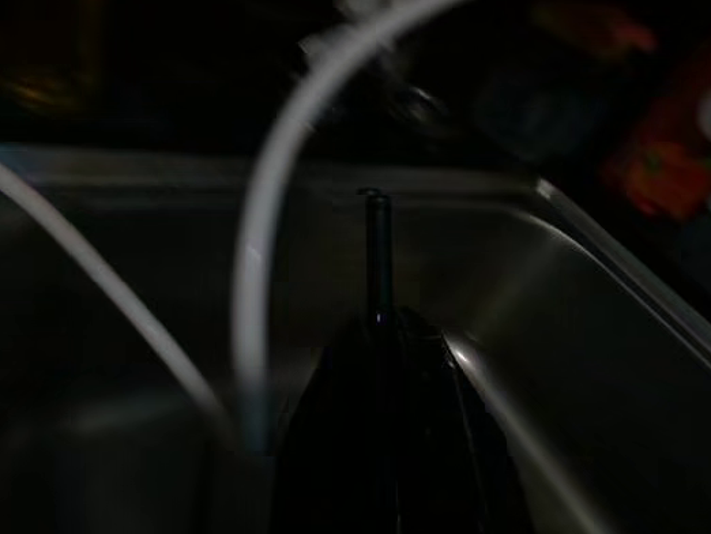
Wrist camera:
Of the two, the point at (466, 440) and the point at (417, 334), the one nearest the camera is the point at (466, 440).
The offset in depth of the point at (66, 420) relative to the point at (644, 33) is -11.5 centimetres.
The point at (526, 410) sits 56.1 centimetres from the camera.
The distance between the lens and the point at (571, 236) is 53.7 centimetres.
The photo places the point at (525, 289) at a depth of 55.4 centimetres.
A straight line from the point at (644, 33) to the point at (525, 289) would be 25.0 centimetres long.
